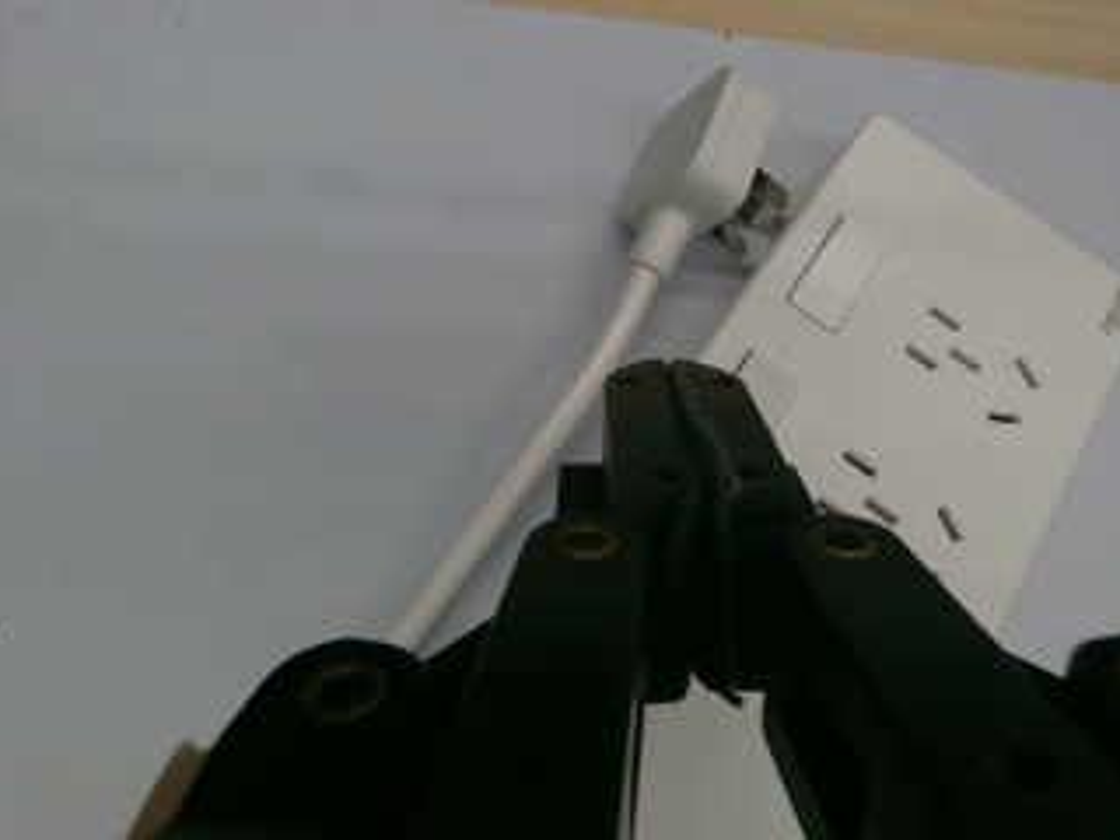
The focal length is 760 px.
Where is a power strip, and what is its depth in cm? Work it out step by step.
Location: (943, 369)
Edge pixels: (771, 255), (1073, 465)
Size in the image = √((1073 - 771)² + (465 - 255)²) = 368 px
Real size ≈ 8.4 cm
Depth = focal length · real size / size in the image = 760 · 8.4 / 368 = 17.3 cm
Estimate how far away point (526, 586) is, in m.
0.069
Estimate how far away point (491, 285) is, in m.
0.190
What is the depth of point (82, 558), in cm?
15.9
